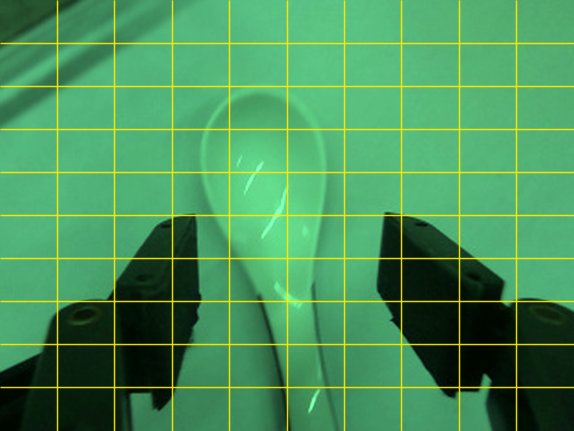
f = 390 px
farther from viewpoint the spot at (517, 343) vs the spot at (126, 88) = spot at (126, 88)
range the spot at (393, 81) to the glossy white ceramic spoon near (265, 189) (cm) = 7.1
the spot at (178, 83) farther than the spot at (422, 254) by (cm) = 6.5
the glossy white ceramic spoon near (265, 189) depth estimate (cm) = 14.2
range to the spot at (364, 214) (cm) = 14.9
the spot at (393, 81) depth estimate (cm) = 16.2
